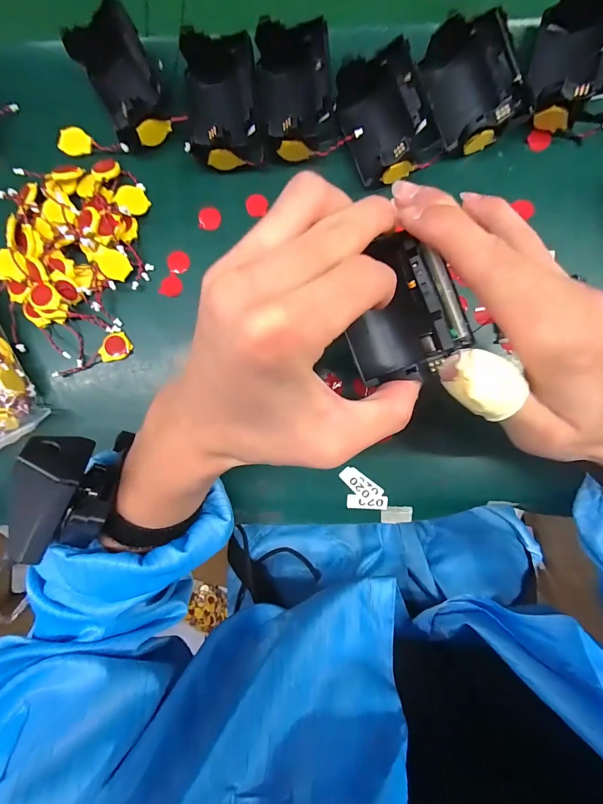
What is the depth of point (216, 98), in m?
0.222
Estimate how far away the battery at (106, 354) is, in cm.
26.3
